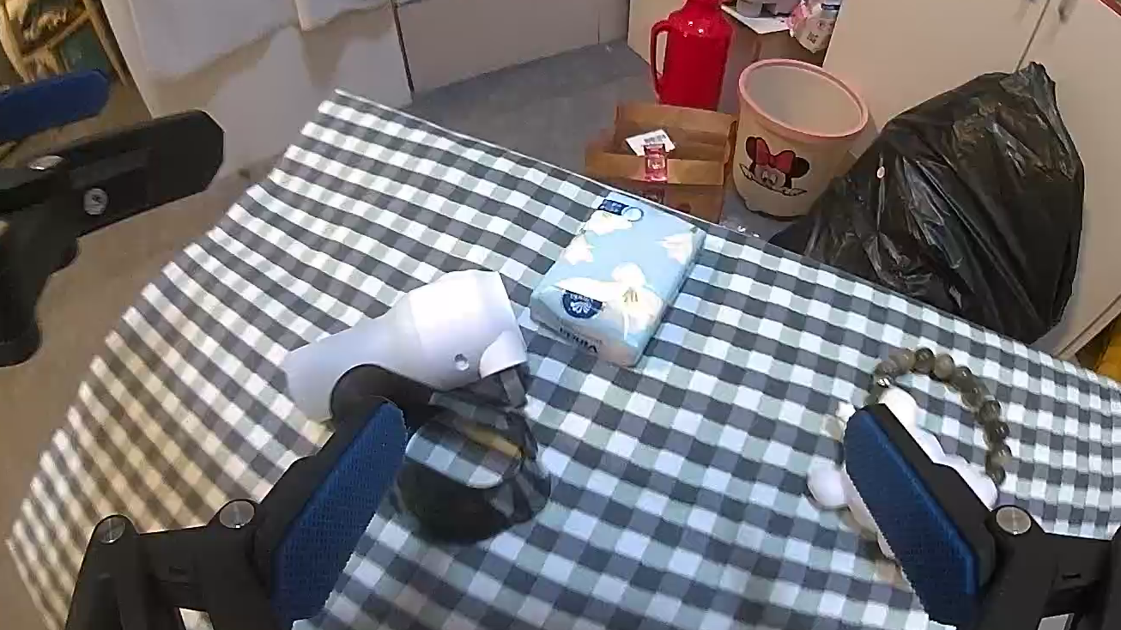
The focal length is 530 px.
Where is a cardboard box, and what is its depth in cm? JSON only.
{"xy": [701, 160], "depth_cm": 72.8}
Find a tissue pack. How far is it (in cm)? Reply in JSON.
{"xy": [606, 295], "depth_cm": 22.0}
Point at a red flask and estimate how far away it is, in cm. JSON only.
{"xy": [696, 32], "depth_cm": 87.7}
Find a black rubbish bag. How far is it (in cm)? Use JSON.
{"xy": [963, 206], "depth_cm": 60.7}
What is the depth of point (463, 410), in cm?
20.2
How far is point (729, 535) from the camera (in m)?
0.178
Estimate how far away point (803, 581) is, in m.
0.166
